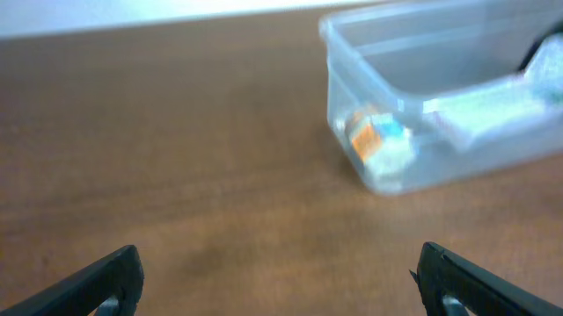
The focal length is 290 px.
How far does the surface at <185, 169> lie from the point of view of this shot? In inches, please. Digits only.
10.3

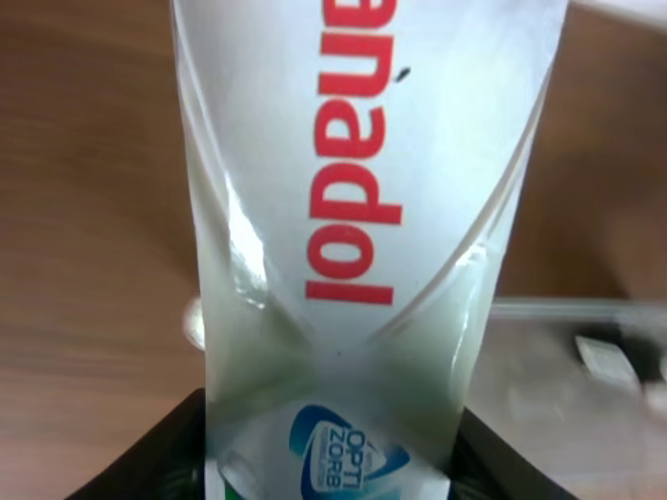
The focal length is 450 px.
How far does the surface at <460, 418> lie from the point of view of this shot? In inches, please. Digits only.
3.0

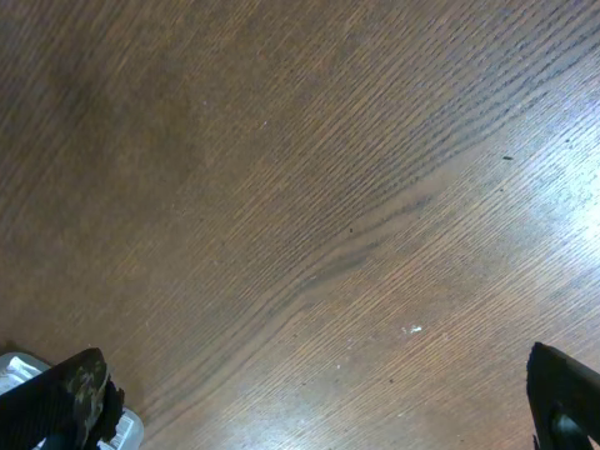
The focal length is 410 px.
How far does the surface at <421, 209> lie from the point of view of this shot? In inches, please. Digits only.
9.0

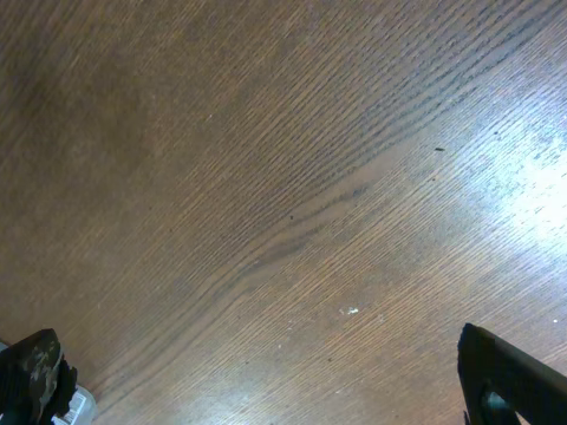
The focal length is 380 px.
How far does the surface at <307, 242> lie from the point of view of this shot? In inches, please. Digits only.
9.6

